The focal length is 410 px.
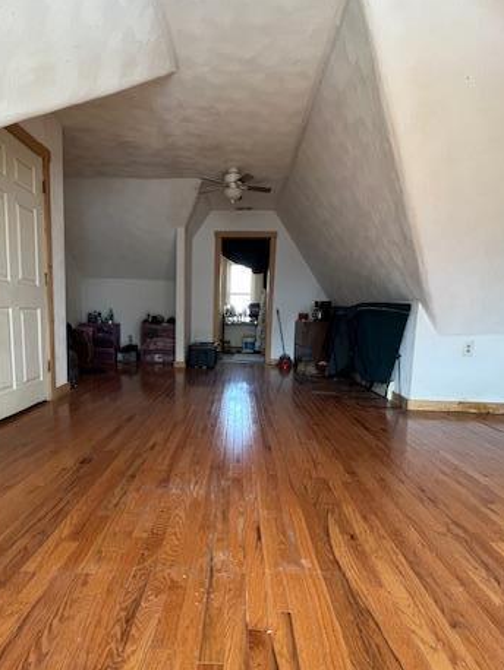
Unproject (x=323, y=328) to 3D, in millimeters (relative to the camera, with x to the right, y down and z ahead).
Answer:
(934, -60, 5639)

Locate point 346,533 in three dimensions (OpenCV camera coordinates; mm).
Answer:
(339, 728, 1462)

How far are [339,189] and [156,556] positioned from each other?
3373 millimetres

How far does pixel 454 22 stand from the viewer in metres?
2.17

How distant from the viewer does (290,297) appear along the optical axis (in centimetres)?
640

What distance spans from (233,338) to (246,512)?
7.29 metres

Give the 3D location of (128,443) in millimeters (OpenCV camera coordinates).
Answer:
(-735, 650, 2306)

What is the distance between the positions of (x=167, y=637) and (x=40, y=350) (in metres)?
2.75

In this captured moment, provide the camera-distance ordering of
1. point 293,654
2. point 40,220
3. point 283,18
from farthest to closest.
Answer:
point 40,220 > point 283,18 > point 293,654

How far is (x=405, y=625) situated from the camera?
40.3 inches

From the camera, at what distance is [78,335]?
4926mm

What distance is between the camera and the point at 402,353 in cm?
379

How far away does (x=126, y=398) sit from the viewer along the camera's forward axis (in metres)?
3.53

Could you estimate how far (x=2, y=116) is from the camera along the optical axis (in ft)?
5.63

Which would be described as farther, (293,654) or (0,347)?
(0,347)

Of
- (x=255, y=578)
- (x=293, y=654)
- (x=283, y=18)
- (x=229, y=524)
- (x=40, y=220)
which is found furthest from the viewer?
(x=40, y=220)

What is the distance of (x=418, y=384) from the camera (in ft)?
11.7

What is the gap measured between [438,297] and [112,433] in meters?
2.62

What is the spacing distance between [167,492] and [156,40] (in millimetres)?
2441

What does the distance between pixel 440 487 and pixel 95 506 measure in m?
1.55

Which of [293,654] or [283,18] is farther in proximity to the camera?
[283,18]

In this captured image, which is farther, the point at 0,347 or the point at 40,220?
the point at 40,220

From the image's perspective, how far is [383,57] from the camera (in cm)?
228
